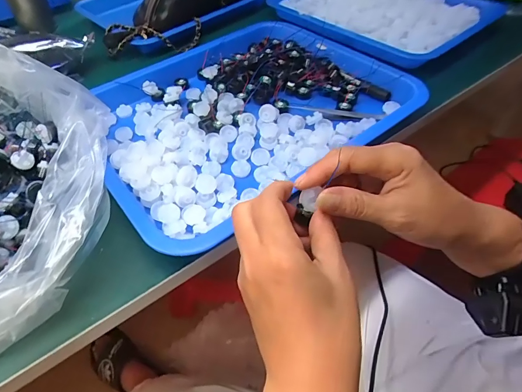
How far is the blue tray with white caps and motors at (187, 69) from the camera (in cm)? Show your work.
Edge pixels: (149, 245), (407, 72)
Actual size ~ 39.1 cm
Size in pixels = sqrt((407 - 149)**2 + (245 - 72)**2) = 311 px
Focal length ~ 360 px
Distance = focal length * actual size / size in pixels = 360 * 39.1 / 311 = 45.3 cm
